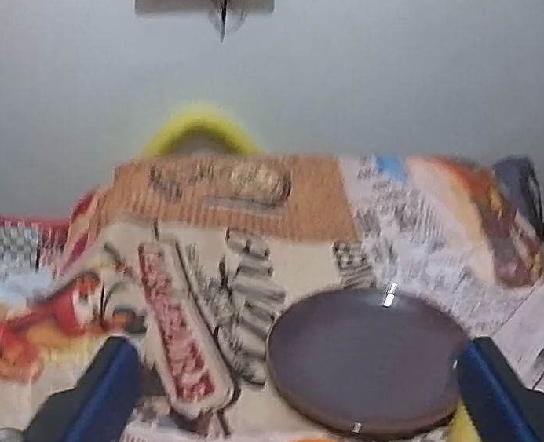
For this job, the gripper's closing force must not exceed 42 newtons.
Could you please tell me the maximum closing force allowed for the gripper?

The maximum closing force allowed is 42 newtons.

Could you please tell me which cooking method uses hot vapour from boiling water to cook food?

Steaming

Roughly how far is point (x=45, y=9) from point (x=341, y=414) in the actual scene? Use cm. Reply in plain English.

Somewhere around 139.6 cm.

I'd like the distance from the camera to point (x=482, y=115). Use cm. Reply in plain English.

It's 158.6 cm away.

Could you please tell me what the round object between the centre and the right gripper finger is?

A dark plate

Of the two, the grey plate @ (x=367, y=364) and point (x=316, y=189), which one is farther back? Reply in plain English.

I'd go with point (x=316, y=189).

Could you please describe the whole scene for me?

A dark, shiny round plate rests on a table covered with a colourful cloth printed with words and pictures. Behind the table are a curved yellow shape and a plain pale wall. Two blue gripper fingers reach in from the bottom corners.

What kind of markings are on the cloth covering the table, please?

Printed lettering and pictures

